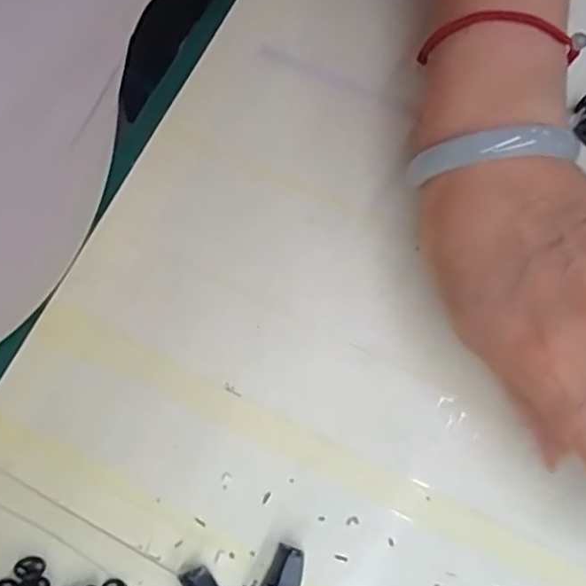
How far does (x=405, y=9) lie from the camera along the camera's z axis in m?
0.304

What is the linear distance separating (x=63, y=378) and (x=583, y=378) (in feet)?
0.641

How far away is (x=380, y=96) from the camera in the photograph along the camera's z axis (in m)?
0.297

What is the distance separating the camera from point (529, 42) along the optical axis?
0.751 feet

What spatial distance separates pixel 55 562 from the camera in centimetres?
25.2

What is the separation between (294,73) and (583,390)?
0.182m

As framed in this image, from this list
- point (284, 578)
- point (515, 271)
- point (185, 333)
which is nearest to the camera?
point (515, 271)

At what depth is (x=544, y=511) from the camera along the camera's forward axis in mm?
255

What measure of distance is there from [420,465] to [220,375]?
8.7cm

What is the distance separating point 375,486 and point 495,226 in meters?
0.110

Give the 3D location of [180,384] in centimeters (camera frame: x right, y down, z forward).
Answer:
(-4.5, 3.7, 26.8)

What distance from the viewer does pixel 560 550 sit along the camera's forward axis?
0.826 feet

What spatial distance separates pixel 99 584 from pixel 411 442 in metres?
0.129

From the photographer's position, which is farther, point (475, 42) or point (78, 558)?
point (78, 558)

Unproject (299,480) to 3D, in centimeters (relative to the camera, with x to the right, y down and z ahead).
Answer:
(0.3, 7.3, 25.9)

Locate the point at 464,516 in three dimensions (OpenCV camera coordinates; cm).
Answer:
(6.6, 8.7, 25.5)

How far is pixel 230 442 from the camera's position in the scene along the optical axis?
0.859ft

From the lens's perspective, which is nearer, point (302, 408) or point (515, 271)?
point (515, 271)

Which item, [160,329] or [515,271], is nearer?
[515,271]

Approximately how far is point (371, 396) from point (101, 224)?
0.132 metres

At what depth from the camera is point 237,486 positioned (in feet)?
0.847

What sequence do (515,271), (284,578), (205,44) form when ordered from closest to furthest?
(515,271), (284,578), (205,44)

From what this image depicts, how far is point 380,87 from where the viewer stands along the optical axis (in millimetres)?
297
